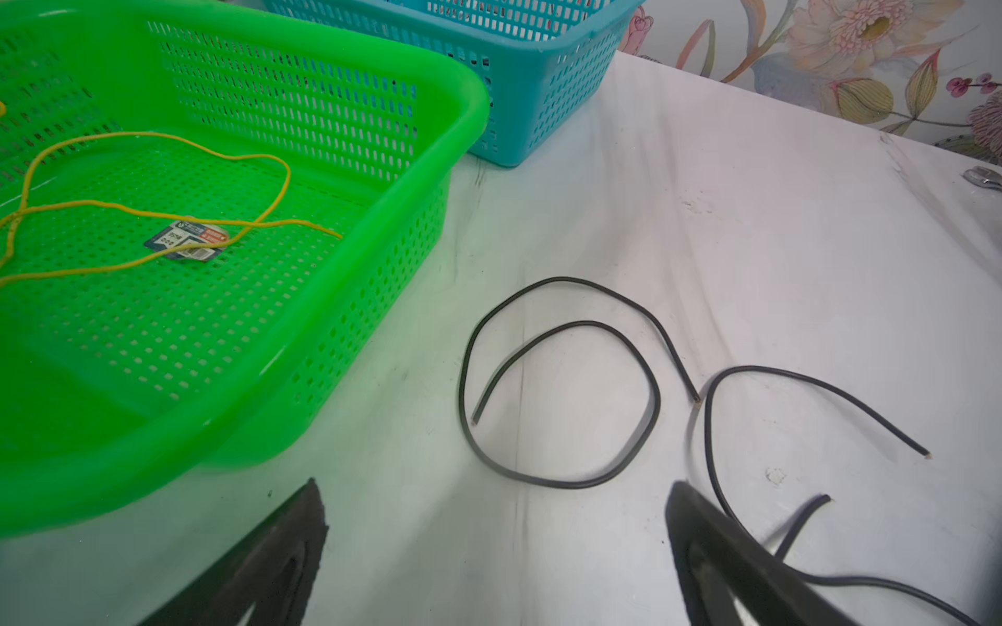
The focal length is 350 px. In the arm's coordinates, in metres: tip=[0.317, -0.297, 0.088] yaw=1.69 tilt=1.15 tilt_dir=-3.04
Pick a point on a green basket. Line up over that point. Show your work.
Green basket: pixel (466, 108)
Going straight down, the gripper lands at: (490, 544)
Error right in the picture ~ -0.018 m
Error up in the picture ~ 0.173 m
Picture right, in the arm's axes = (cos(yaw), sin(yaw)) = (cos(1.69), sin(1.69)) = (-0.119, 0.993)
Picture up, in the arm's axes = (-sin(yaw), cos(yaw)) = (-0.993, -0.119)
Move = error right * picture right + error up * picture up = -0.018 * (-0.119, 0.993) + 0.173 * (-0.993, -0.119) = (-0.170, -0.038) m
New position = tip + move = (0.317, -0.297) + (-0.170, -0.038) = (0.147, -0.335) m
Length of the move = sqrt((-0.170)**2 + (-0.038)**2) = 0.174 m
Lined up to begin with (within 0.02 m)? 0.174 >= 0.02, so no
